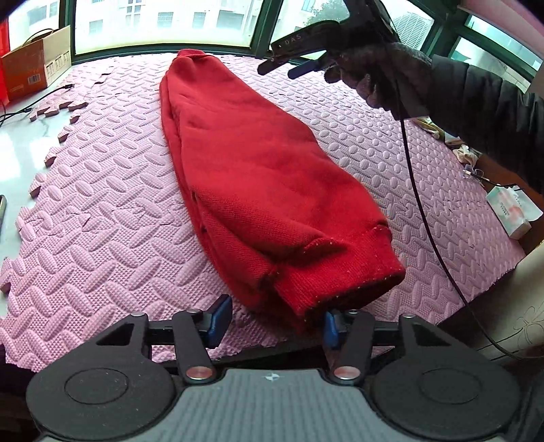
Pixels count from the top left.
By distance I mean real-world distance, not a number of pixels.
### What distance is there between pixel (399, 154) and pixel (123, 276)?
Approximately 19 in.

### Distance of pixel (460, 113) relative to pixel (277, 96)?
13 in

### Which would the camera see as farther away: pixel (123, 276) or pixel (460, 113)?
Pixel (460, 113) is more distant.

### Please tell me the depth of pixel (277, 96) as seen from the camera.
17 in, roughly.

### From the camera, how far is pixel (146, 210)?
8 in.

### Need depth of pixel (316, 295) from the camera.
Estimated at 5 in.

